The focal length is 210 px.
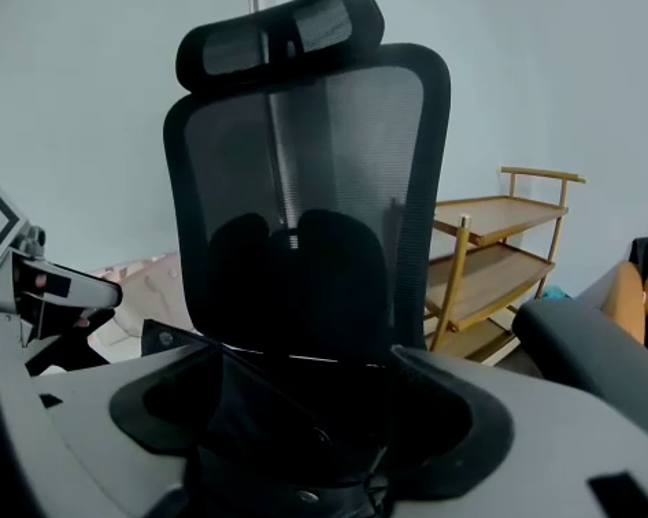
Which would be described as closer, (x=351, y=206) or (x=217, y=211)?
(x=351, y=206)

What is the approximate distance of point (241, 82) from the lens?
28.5 centimetres

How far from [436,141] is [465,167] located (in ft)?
1.983

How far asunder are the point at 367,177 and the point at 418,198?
79 mm

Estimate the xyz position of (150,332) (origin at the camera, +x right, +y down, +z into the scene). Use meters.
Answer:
(-0.234, 0.105, 0.223)

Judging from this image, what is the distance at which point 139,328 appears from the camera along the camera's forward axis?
51.8cm

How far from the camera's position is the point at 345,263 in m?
0.314

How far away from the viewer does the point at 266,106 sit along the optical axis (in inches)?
11.71

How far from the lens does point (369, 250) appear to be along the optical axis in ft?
0.997

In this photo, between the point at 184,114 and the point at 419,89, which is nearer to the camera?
the point at 419,89

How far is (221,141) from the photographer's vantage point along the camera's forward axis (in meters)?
0.324

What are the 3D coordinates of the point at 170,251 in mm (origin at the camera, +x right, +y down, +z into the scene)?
(-489, -18, 565)

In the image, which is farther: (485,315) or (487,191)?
(487,191)

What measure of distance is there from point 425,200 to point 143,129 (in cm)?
75.1

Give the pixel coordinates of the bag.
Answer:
(287, 441)

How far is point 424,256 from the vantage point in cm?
28.4

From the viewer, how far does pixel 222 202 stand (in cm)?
34.3

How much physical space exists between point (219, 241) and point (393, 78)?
40.4 centimetres

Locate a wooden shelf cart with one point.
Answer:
(497, 255)
